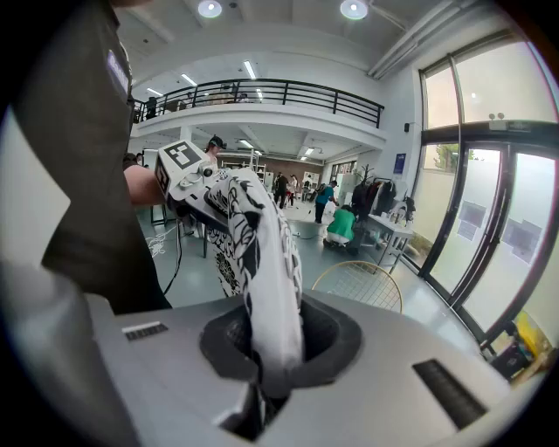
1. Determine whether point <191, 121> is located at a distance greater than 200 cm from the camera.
Yes.
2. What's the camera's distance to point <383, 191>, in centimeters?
227.7 cm.
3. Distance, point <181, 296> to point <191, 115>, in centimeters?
425.1 cm.
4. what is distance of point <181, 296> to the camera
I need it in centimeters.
104.8 cm.
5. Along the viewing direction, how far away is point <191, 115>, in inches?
101.4 in.
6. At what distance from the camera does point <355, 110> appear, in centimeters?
251.8 cm.
